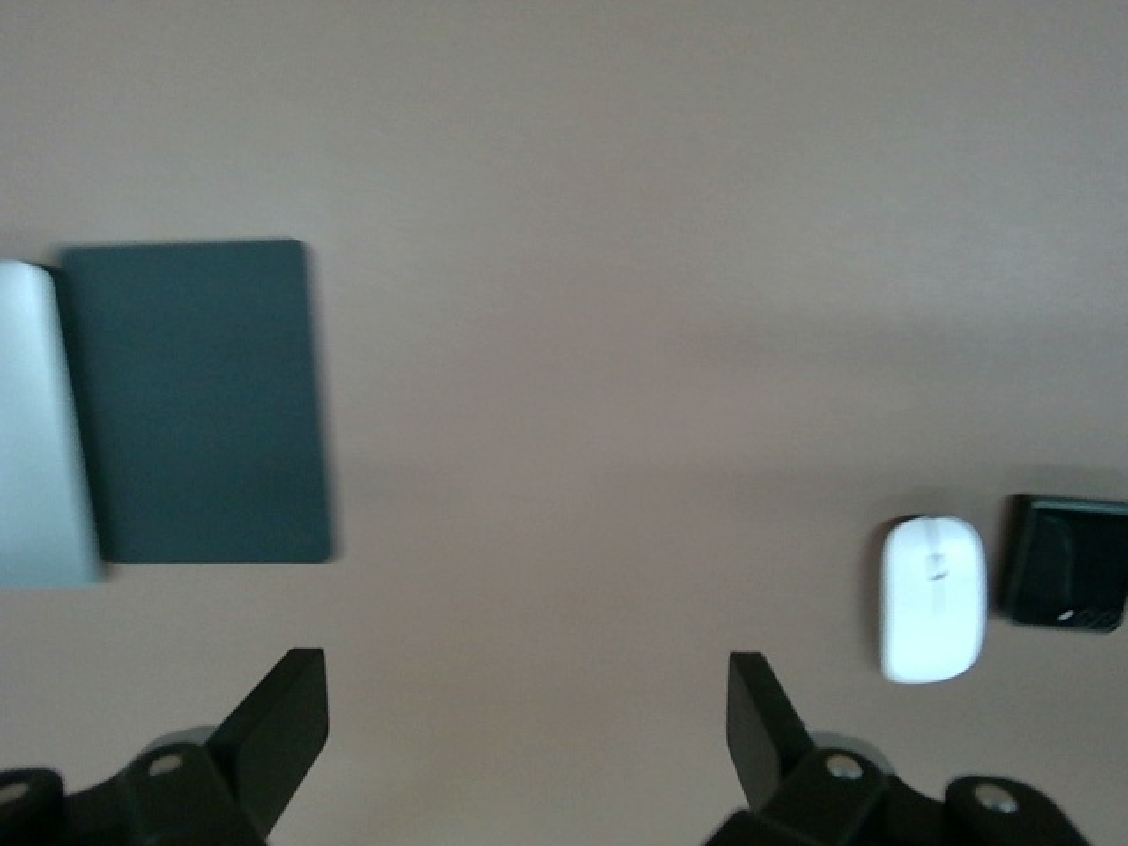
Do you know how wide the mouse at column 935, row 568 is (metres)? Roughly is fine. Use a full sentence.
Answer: The physical width of the mouse at column 935, row 568 comes out to 0.06 metres.
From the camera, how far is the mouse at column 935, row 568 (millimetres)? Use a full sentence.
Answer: The estimated depth of the mouse at column 935, row 568 from the camera is 419 millimetres.
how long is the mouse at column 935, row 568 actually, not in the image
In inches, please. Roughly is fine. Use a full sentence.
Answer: The estimated length of the mouse at column 935, row 568 is 4 inches.
